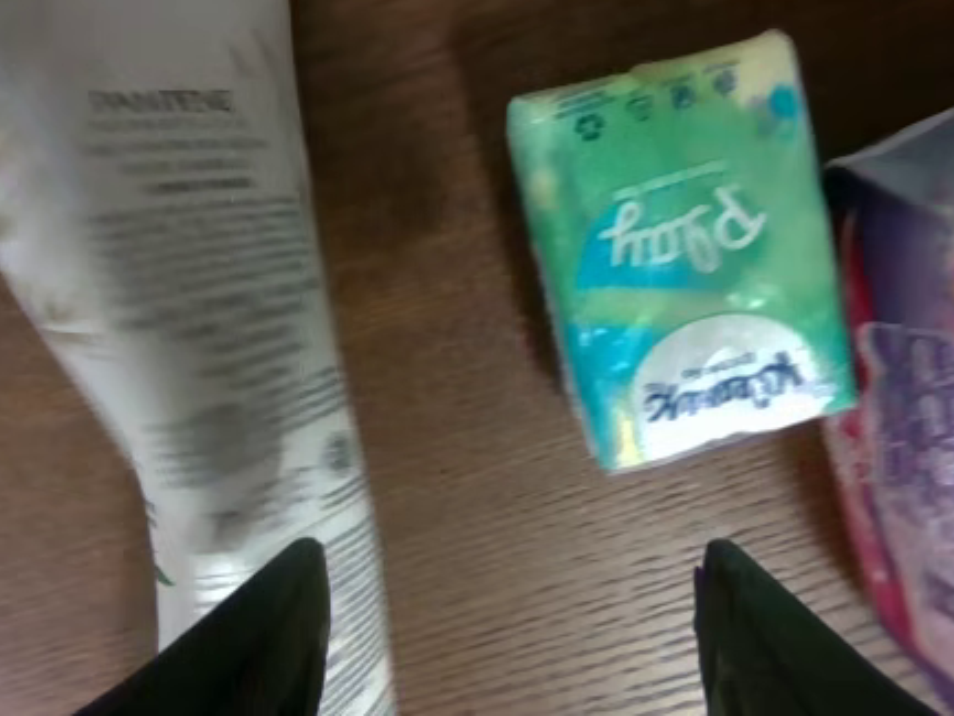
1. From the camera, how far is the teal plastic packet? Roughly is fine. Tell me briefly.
Estimated at 5 in.
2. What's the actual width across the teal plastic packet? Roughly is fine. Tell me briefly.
About 2 in, judging by the image.
